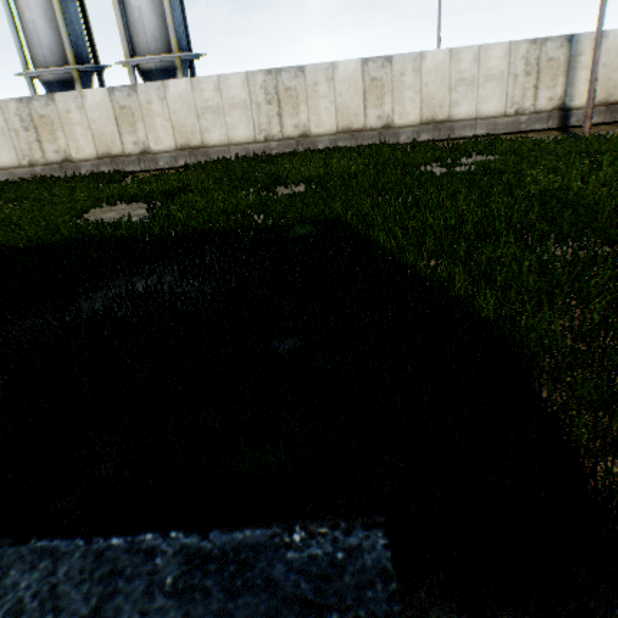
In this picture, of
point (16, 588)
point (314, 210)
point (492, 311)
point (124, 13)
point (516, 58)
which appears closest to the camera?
point (16, 588)

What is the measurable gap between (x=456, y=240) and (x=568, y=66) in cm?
1642

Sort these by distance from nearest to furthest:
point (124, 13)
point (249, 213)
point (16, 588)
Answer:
point (16, 588) → point (249, 213) → point (124, 13)

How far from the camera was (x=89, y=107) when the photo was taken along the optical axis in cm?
1944

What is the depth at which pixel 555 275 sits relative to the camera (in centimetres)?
679

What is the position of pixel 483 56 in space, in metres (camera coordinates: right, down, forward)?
(7.28, -10.58, 18.74)

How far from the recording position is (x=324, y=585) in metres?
2.71

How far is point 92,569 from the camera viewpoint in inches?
115

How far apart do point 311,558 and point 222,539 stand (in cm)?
59

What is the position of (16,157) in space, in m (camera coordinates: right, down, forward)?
(-13.50, -7.04, 20.40)

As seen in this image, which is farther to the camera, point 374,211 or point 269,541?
point 374,211

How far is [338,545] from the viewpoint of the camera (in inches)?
115

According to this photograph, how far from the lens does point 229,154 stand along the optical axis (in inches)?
804

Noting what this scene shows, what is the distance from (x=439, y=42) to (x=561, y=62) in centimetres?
1684

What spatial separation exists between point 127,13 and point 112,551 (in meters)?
27.9

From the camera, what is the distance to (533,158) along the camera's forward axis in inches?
553

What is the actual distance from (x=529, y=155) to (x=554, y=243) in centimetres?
796

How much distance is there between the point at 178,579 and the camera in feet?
9.22

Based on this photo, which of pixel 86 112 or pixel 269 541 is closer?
pixel 269 541

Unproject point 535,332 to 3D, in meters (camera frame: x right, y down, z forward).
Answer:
(2.57, 0.25, 5.34)

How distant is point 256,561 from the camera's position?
2.87 meters

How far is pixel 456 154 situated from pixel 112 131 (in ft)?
48.5

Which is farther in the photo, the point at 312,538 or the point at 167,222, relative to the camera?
the point at 167,222
